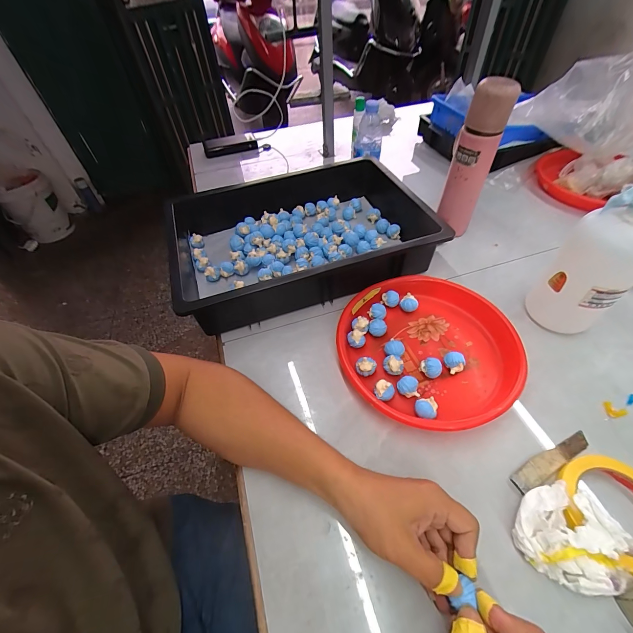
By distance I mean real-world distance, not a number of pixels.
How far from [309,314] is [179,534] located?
1.208ft

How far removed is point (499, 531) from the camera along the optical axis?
325 millimetres

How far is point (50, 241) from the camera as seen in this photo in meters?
1.81

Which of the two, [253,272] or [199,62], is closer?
[253,272]

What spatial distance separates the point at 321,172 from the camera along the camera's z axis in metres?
0.65

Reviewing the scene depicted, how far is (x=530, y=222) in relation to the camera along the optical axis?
0.65 metres

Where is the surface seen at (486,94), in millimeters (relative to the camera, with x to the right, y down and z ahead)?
(249, -326, 454)

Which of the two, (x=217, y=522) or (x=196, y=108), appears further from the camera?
(x=196, y=108)

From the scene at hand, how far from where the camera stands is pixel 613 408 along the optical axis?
1.303ft

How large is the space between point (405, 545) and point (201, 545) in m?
0.30

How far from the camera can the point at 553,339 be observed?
466 mm

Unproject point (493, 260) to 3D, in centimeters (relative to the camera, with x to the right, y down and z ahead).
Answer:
(33.5, -10.5, 58.4)

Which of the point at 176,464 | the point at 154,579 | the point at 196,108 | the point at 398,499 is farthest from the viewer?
the point at 196,108

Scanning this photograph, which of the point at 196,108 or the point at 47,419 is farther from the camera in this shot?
the point at 196,108

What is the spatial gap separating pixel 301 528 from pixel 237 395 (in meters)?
0.16

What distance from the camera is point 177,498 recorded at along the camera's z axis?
48.9cm

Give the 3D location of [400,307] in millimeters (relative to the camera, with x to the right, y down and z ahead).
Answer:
(139, -15, 510)

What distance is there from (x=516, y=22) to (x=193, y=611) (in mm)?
2844

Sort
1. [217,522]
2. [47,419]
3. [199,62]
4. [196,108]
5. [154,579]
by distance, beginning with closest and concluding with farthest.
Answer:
[47,419], [154,579], [217,522], [199,62], [196,108]

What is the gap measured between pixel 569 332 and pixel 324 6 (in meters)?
0.74

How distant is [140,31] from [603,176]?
1.66m

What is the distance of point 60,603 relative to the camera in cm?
23.7

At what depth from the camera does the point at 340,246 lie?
58.9cm
